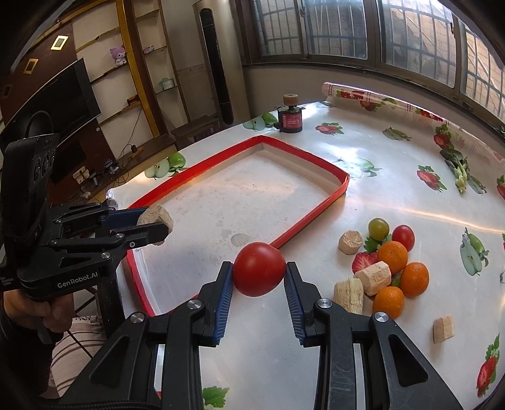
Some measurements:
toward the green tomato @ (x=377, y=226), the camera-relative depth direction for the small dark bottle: closer
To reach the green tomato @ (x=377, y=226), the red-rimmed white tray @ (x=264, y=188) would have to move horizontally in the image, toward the right.
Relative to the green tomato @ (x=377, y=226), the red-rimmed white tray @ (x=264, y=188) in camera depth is farther.
